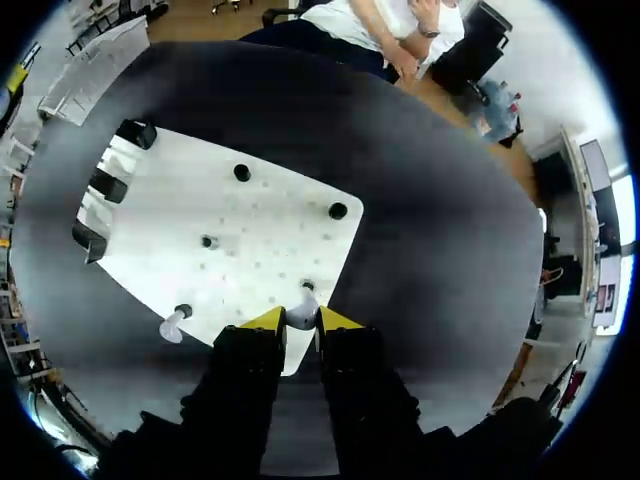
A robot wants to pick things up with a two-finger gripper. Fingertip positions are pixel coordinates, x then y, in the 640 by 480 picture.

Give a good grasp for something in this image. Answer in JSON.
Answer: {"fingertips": [[155, 318], [214, 324]]}

